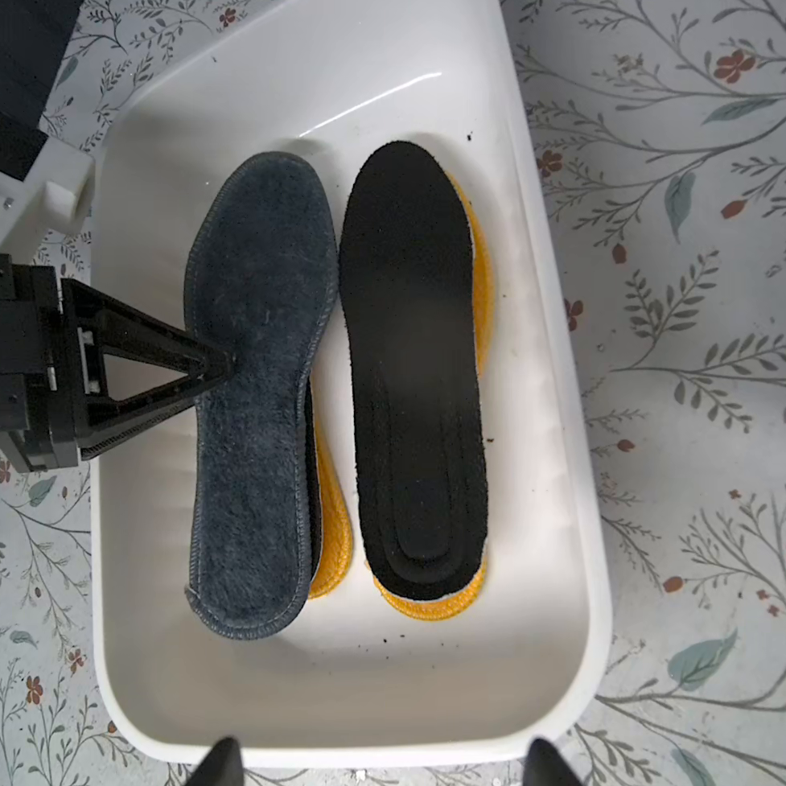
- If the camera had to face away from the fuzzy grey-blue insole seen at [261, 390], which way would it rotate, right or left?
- Right.
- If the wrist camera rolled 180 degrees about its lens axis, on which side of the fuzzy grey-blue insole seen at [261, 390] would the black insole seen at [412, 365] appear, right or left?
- Left.
